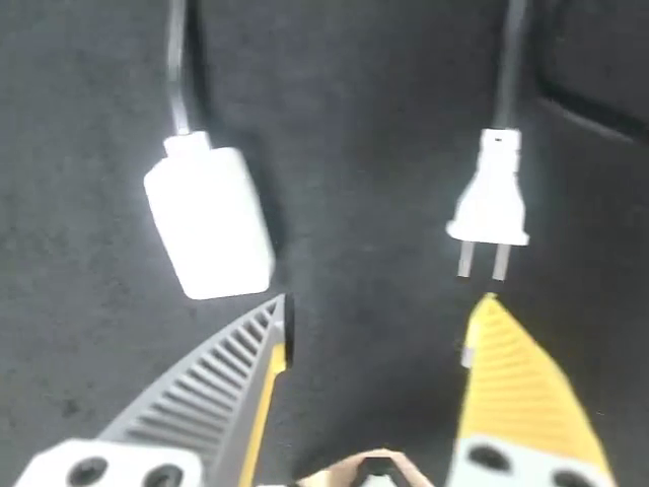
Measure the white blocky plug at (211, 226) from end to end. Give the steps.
True span ≈ 5.5 cm
Opposite edges: (183, 135), (232, 294)
Span in the image = √((232 - 183)² + (294 - 135)²) = 166 px
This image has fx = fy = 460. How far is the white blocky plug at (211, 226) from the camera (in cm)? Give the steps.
Depth = focal length × true span / span in the image = 460 × 5.5 / 166 = 15.2 cm
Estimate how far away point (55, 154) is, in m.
0.157
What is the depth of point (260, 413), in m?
0.100
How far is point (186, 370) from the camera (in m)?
0.096
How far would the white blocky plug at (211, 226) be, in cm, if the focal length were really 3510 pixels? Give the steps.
Depth = focal length × true span / span in the image = 3510 × 5.5 / 166 = 116.3 cm
